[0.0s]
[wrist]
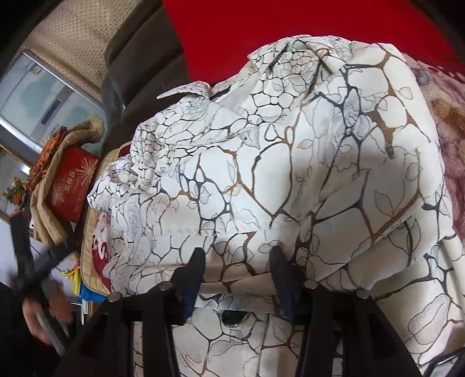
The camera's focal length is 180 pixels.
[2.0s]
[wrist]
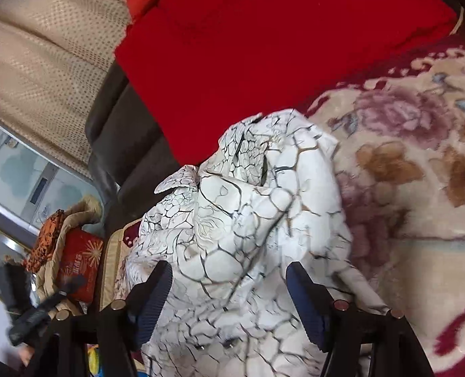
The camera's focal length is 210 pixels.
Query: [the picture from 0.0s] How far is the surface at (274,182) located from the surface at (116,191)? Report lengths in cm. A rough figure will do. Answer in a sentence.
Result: The surface at (274,182) and the surface at (116,191) are 24cm apart.
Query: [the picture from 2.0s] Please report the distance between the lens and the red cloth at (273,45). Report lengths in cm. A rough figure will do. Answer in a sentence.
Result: The picture puts the red cloth at (273,45) at a depth of 28cm.
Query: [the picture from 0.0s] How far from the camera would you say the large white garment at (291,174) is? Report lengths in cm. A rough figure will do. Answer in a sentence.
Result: The depth of the large white garment at (291,174) is 11cm.
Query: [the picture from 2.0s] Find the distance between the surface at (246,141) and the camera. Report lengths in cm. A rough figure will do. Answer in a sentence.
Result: The picture puts the surface at (246,141) at a depth of 29cm.
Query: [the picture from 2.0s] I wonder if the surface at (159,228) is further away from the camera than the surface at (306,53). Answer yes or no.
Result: Yes
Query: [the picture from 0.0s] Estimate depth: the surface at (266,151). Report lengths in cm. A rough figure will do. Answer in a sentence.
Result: Seen from the camera, the surface at (266,151) lies at a depth of 12cm.
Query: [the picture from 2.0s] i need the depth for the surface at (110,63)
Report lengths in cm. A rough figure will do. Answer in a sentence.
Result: The distance between the lens and the surface at (110,63) is 57cm.
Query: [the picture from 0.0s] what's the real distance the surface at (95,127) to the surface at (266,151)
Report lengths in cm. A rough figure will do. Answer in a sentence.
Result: The distance separating the surface at (95,127) and the surface at (266,151) is roughly 91cm.
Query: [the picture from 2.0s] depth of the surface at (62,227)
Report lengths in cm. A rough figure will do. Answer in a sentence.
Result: The surface at (62,227) has a depth from the camera of 59cm.
